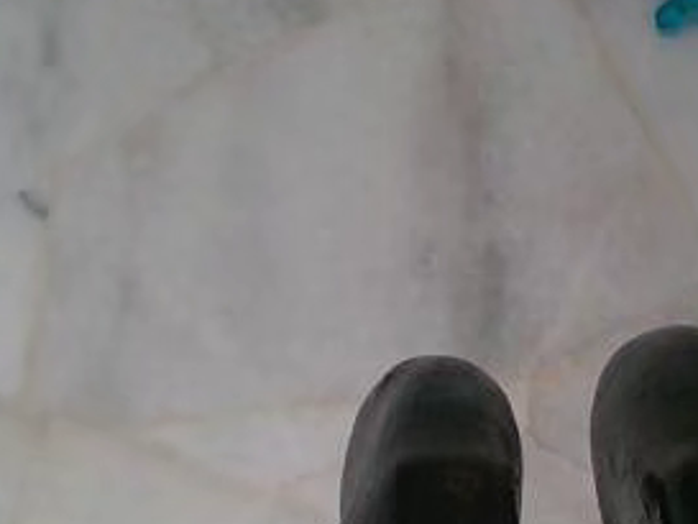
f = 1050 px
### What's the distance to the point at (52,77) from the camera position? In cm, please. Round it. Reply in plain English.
Looking through the camera, the point at (52,77) is about 88 centimeters away.

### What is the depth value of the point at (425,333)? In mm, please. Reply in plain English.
Looking through the camera, the point at (425,333) is about 718 millimeters away.

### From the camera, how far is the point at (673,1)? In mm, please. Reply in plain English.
The camera is separated from the point at (673,1) by 698 millimeters.

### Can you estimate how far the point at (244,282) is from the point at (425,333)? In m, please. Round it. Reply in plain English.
The direct distance between the point at (425,333) and the point at (244,282) works out to 0.14 meters.

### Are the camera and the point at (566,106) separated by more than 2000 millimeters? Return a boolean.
False

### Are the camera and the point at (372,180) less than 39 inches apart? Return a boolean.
True

